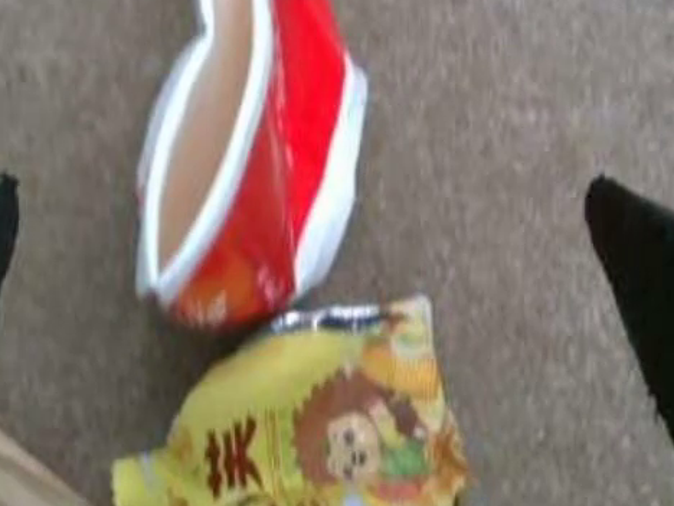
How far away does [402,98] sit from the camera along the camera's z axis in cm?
29.1

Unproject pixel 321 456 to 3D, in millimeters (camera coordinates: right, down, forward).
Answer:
(-5, 47, 217)

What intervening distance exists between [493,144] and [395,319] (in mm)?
81

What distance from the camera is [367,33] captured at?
30.0 cm

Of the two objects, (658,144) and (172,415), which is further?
(658,144)

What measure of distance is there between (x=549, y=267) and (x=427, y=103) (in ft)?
0.224

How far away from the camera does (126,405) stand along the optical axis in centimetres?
23.4

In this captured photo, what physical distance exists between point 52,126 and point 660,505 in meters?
0.242

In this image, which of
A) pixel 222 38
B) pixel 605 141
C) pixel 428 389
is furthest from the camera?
pixel 605 141

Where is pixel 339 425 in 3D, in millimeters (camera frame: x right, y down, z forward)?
(0, 41, 223)

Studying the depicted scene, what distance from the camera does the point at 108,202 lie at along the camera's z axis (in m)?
0.257

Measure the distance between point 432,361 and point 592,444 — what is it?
6.2 centimetres

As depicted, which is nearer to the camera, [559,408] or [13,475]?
[13,475]

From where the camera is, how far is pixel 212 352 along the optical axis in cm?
24.3

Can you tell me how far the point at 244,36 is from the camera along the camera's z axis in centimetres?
17.9

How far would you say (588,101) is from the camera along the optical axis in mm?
303

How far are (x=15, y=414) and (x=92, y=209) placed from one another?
6.3cm

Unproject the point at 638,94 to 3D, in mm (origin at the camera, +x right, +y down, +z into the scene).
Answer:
(125, -50, 308)

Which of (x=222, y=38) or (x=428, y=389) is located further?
(x=428, y=389)

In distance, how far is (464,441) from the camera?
248 mm

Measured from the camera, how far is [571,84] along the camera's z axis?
1.002 feet

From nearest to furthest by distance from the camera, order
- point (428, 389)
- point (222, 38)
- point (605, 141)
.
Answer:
point (222, 38), point (428, 389), point (605, 141)

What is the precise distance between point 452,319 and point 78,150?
0.150 m
